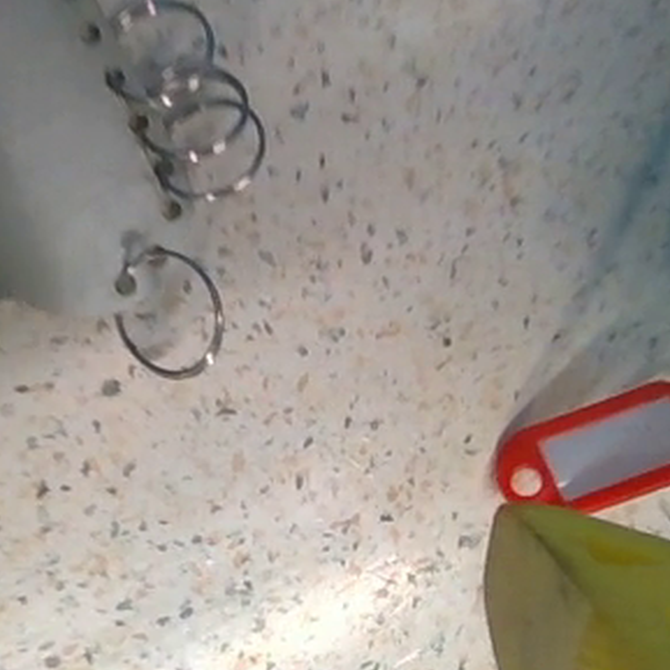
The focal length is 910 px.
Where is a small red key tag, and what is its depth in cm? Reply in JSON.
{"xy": [657, 437], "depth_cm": 20.1}
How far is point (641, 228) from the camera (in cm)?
22.3
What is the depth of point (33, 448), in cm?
17.2
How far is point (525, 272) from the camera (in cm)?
21.1
